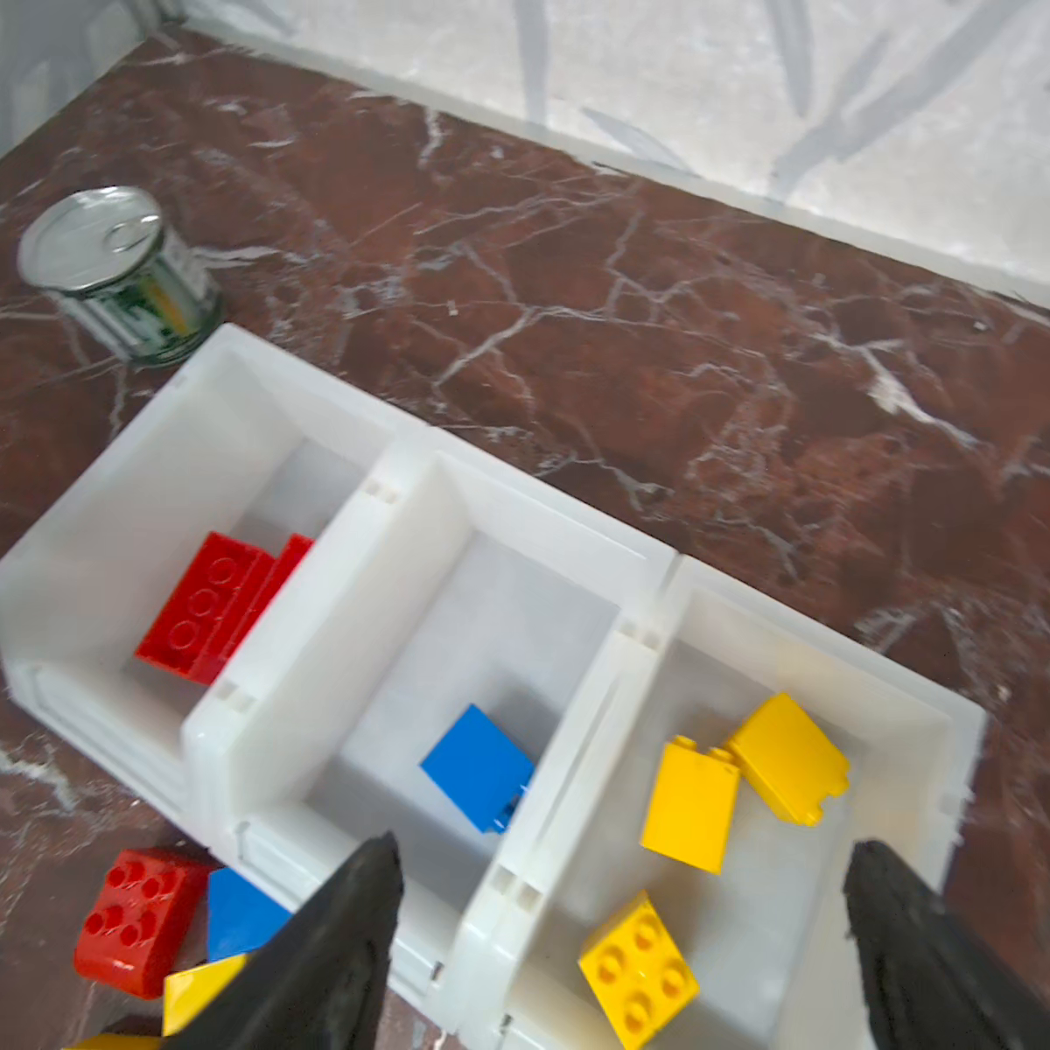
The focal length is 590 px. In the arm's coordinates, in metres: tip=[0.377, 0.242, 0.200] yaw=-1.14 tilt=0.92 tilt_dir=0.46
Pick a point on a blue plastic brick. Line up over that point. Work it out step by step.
Blue plastic brick: at (476, 763)
Where the gripper would land: (627, 845)
Gap right in the picture ≈ -0.062 m
Gap up in the picture ≈ 0.030 m
Picture right, in the arm's axes = (cos(yaw), sin(yaw)) = (cos(-1.14), sin(-1.14)) = (0.418, -0.909)
Picture up, in the arm's axes = (-sin(yaw), cos(yaw)) = (0.909, 0.418)
Move = gap right × picture right + gap up × picture up = -0.062 × (0.418, -0.909) + 0.030 × (0.909, 0.418) = (0.001, 0.069) m
Target = tip + move = (0.377, 0.242) + (0.001, 0.069) = (0.378, 0.311) m
Length of the move = √(0.001² + 0.069²) = 0.069 m
Lined up before the move (within 0.02 m)? 0.069 ≥ 0.02, so no
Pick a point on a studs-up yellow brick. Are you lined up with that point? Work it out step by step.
Studs-up yellow brick: at (633, 968)
Where the gripper would land: (627, 845)
Gap right in the picture ≈ 0.002 m
Gap up in the picture ≈ -0.036 m
Picture right, in the arm's axes = (cos(yaw), sin(yaw)) = (cos(-1.14), sin(-1.14)) = (0.418, -0.909)
Picture up, in the arm's axes = (-sin(yaw), cos(yaw)) = (0.909, 0.418)
Move = gap right × picture right + gap up × picture up = 0.002 × (0.418, -0.909) + (-0.036) × (0.909, 0.418) = (-0.032, -0.017) m
Target = tip + move = (0.377, 0.242) + (-0.032, -0.017) = (0.345, 0.225) m
Length of the move = √((-0.032)² + (-0.017)²) = 0.036 m
Lined up (within 0.02 m)? 0.036 ≥ 0.02, so no
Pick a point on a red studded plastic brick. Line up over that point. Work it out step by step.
Red studded plastic brick: at (132, 934)
Where the gripper would land: (627, 845)
Gap right in the picture ≈ -0.200 m
Gap up in the picture ≈ -0.029 m
Picture right, in the arm's axes = (cos(yaw), sin(yaw)) = (cos(-1.14), sin(-1.14)) = (0.418, -0.909)
Picture up, in the arm's axes = (-sin(yaw), cos(yaw)) = (0.909, 0.418)
Move = gap right × picture right + gap up × picture up = -0.200 × (0.418, -0.909) + (-0.029) × (0.909, 0.418) = (-0.110, 0.170) m
Target = tip + move = (0.377, 0.242) + (-0.110, 0.170) = (0.267, 0.412) m
Length of the move = √((-0.110)² + 0.170²) = 0.202 m
Lined up before the move (within 0.02 m)? 0.202 ≥ 0.02, so no
